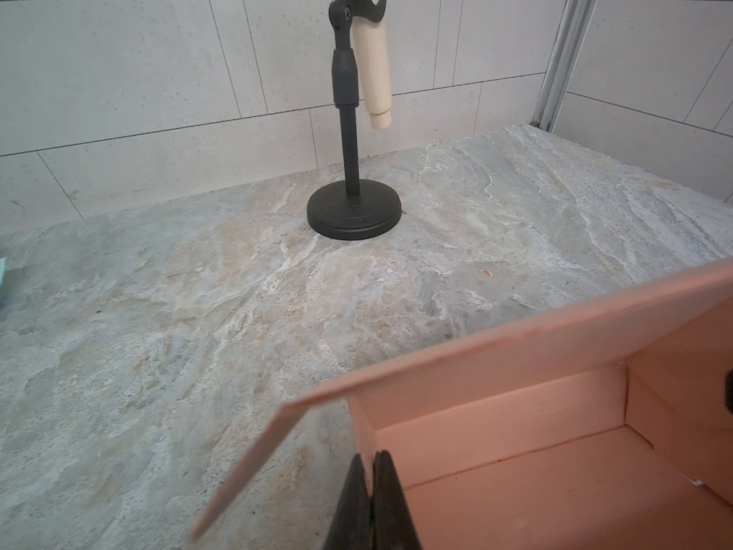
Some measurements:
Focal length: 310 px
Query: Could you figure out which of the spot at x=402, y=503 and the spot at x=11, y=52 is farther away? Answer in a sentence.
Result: From the camera's viewpoint, the farther of the spot at x=402, y=503 and the spot at x=11, y=52 is the spot at x=11, y=52.
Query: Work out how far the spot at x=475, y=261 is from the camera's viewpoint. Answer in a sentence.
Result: The image puts the spot at x=475, y=261 at a depth of 31.0 cm.
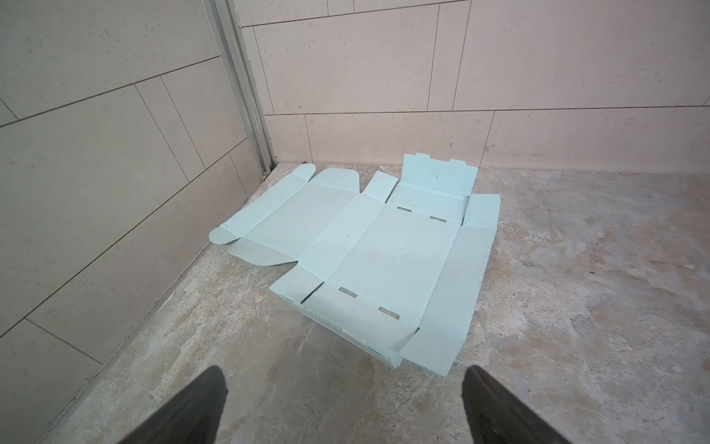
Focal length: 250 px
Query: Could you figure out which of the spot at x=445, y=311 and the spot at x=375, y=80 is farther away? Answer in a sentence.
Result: From the camera's viewpoint, the farther of the spot at x=445, y=311 and the spot at x=375, y=80 is the spot at x=375, y=80.
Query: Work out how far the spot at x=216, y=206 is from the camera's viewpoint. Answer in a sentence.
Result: The image puts the spot at x=216, y=206 at a depth of 40.9 cm.
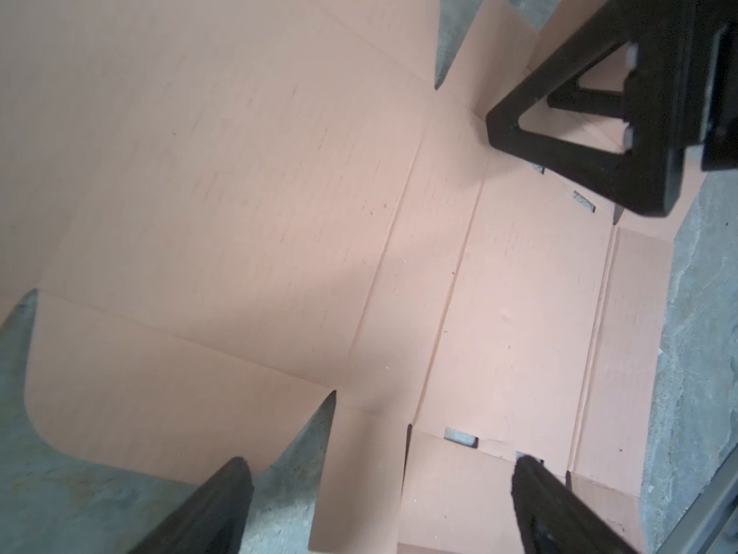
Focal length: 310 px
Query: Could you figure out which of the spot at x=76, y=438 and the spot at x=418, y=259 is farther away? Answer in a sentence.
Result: From the camera's viewpoint, the farther of the spot at x=76, y=438 and the spot at x=418, y=259 is the spot at x=418, y=259.
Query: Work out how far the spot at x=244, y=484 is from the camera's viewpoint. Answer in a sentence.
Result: The image puts the spot at x=244, y=484 at a depth of 8.8 cm.
